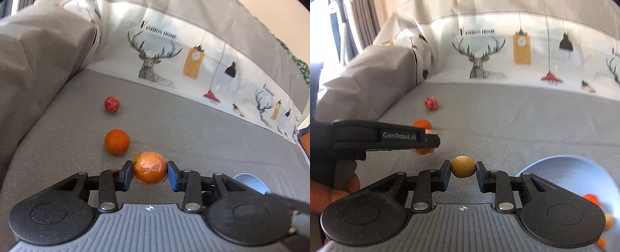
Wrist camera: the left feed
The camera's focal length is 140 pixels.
How much distance separates the camera from the printed cover seen at column 193, row 64, in cm?
About 46.8 centimetres.
What's the range from the camera to the grey cushion seen at column 38, row 68, in cm?
Approximately 13.7 centimetres.
Is point column 175, row 186 or is the grey sofa seat seen at column 213, row 135 the farther one from the camera?
That's the grey sofa seat seen at column 213, row 135.
From the grey sofa seat seen at column 213, row 135, how far is the grey cushion seen at column 38, row 68, in cm?
38.5 centimetres
